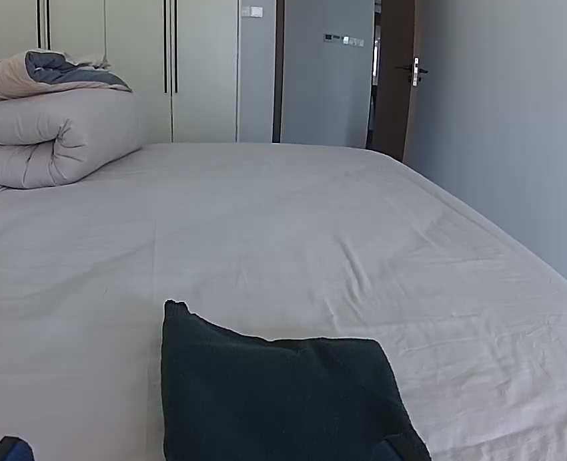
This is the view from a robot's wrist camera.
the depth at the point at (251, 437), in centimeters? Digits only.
30.5
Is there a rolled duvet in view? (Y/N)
Y
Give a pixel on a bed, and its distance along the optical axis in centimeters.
(267, 230), 82.1 centimeters
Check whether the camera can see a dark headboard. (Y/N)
N
